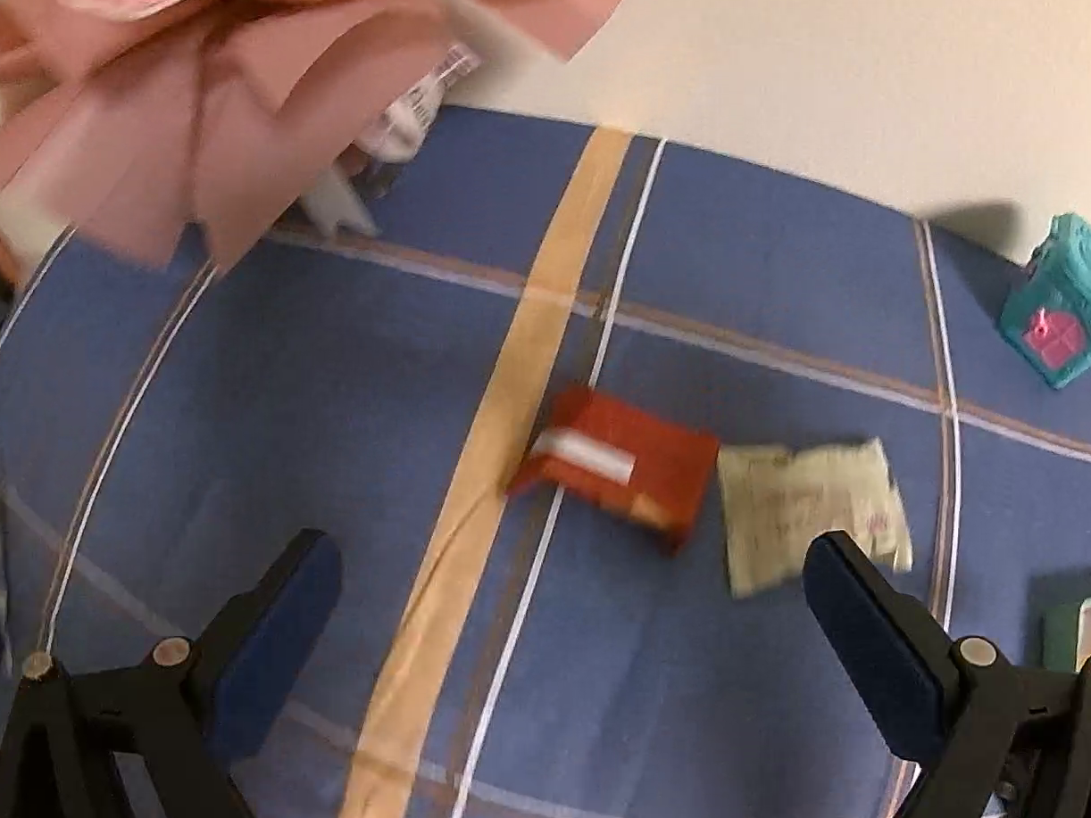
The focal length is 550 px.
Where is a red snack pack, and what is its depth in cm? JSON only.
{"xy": [644, 467], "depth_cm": 21.2}
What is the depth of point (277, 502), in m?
0.217
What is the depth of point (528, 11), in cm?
18.4
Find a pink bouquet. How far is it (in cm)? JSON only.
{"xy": [247, 12], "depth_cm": 14.1}
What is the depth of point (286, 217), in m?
0.297
